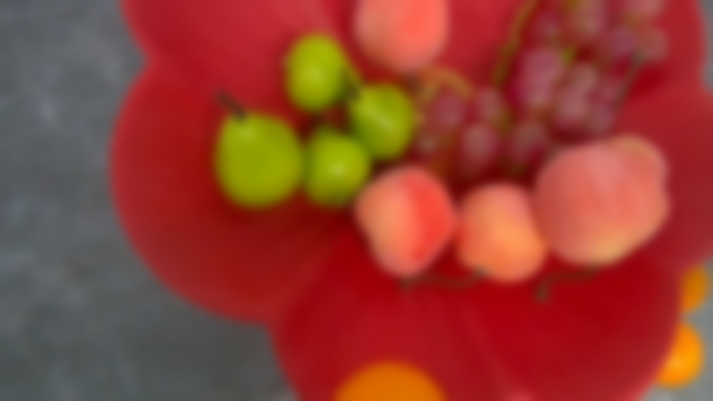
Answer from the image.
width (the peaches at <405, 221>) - 37 mm
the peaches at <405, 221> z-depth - 136 mm
